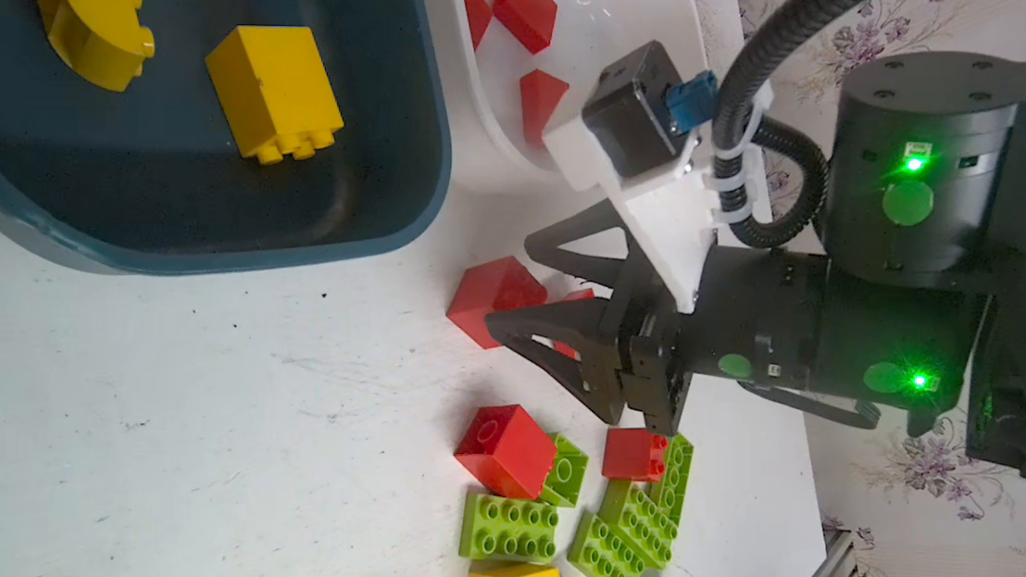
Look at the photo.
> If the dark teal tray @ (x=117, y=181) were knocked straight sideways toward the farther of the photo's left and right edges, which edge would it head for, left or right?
Right.
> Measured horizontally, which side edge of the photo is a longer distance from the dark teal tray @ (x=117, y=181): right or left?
Right.
